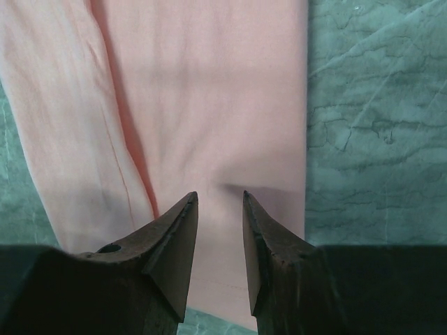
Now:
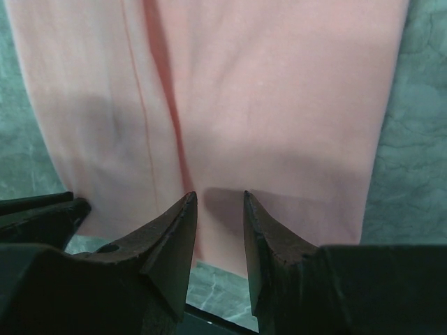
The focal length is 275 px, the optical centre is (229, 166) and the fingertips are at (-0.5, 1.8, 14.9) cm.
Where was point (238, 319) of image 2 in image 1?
out of view
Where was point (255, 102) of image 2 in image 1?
[211, 181]
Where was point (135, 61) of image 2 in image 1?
[117, 151]
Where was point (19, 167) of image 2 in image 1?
[23, 230]
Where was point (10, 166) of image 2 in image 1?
[15, 230]
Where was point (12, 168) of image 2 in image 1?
[17, 232]
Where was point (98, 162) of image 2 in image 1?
[91, 229]
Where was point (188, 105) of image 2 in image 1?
[160, 183]
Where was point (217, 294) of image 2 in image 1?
[201, 332]
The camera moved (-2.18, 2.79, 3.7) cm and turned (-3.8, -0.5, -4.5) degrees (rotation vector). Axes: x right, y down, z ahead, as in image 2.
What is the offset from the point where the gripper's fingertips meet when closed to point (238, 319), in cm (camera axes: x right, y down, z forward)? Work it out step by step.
Same point in image 1: out of view, so can't triangulate
Depth ≈ 19.5 cm
Right of the camera ≈ 0.6 cm
Down from the camera ≈ 11.0 cm
Offset = (right, down, depth) − fingertips = (0.6, 11.0, 19.5) − (-0.5, 1.8, 14.9) = (1.1, 9.2, 4.6) cm
Between the fingers? no
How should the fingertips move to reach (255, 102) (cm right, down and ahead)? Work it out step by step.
Same point in image 1: (211, 181)
Lens distortion: small
Without the rotation = (211, 181) rotated by (3.8, 0.5, 4.5) degrees = (213, 161)
Shift in y = 161 − 102 = 59 px
Pixels from centre = 161 − 166 = -5 px
Depth = (focal length × move down − pixels from centre × move ahead) / shift = (275 × 2.79 − (-5) × 3.7) / 59 = (767.25 − (-18.5)) / 59 = 785.75 / 59 = 13.3 cm
Right of the camera = (x − centre x) × depth / focal length = (255 − 229) × 13.3 / 275 = 1.3 cm
Down from the camera = (y − centre y) × depth / focal length = (102 − 166) × 13.3 / 275 = -3.1 cm
Offset = (right, down, depth) − fingertips = (1.3, -3.1, 13.3) − (-0.5, 1.8, 14.9) = (1.8, -4.9, -1.6) cm
Between the fingers? no
